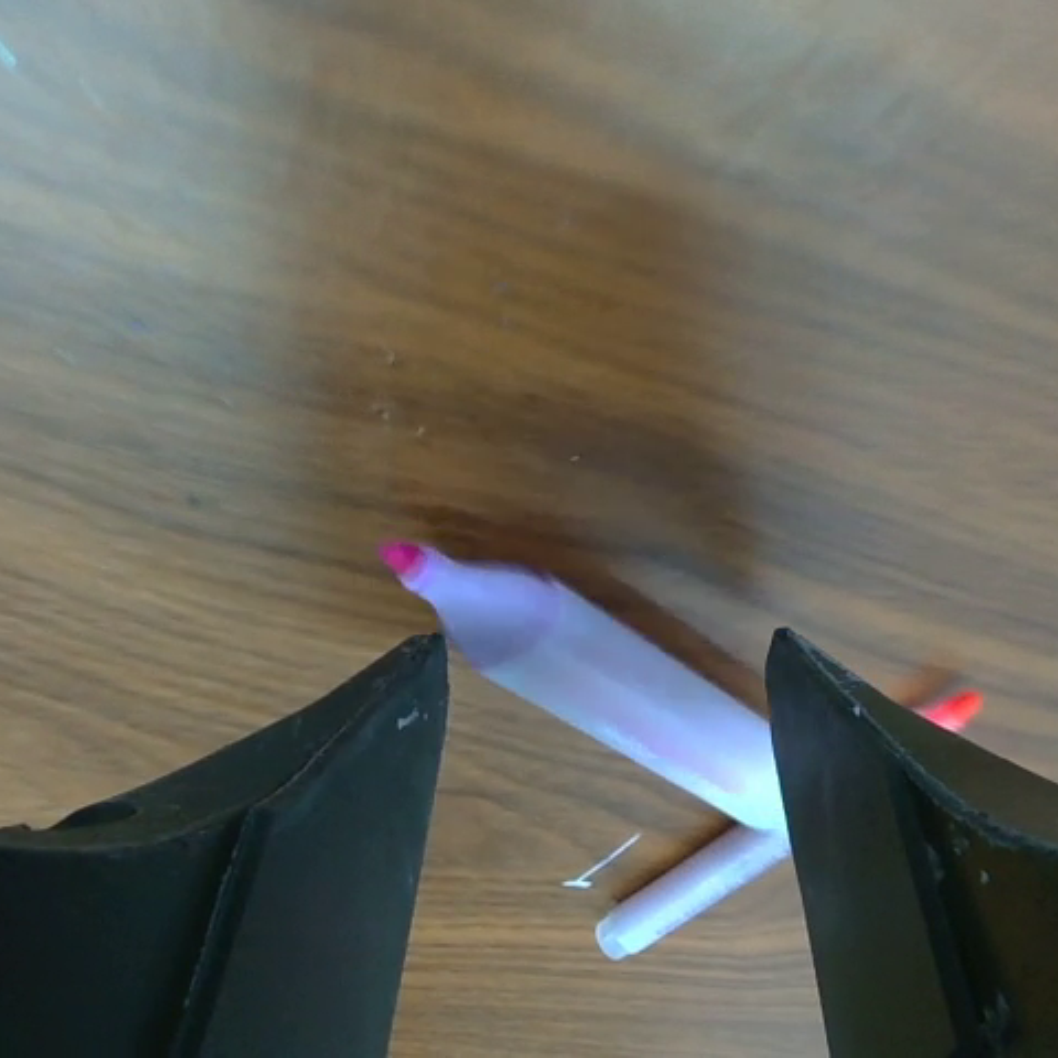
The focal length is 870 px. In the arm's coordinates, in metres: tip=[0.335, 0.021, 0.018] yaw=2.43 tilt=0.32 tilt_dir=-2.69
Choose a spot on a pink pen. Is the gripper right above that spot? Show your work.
Pink pen: pixel (523, 629)
Spot straight below the gripper: (604, 646)
Offset right in the image ≈ -0.014 m
Offset up in the image ≈ 0.007 m
Image right, in the arm's axes = (cos(yaw), sin(yaw)) = (cos(2.43), sin(2.43)) = (-0.757, 0.653)
Image up, in the arm's axes = (-sin(yaw), cos(yaw)) = (-0.653, -0.757)
Move = offset right × image right + offset up × image up = -0.014 × (-0.757, 0.653) + 0.007 × (-0.653, -0.757) = (0.006, -0.014) m
Goal = tip + move = (0.335, 0.021) + (0.006, -0.014) = (0.341, 0.007) m
Distance to move = √(0.006² + (-0.014)²) = 0.015 m
Lined up (within 0.02 m)? 0.015 < 0.02, so yes
